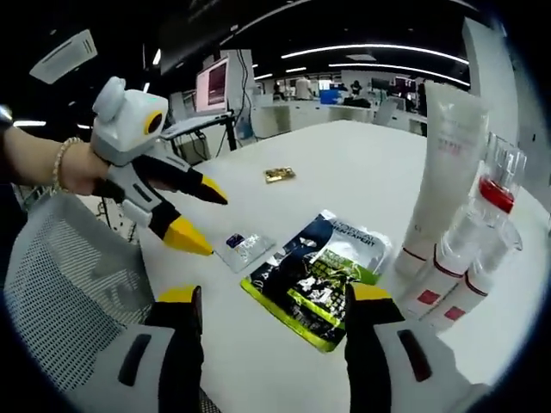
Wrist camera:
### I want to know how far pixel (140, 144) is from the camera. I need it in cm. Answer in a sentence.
The camera is separated from pixel (140, 144) by 13.8 centimeters.

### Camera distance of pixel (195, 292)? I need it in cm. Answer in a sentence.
Pixel (195, 292) sits 8.9 centimeters from the camera.

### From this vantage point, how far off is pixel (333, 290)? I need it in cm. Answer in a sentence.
The depth of pixel (333, 290) is 15.8 centimeters.

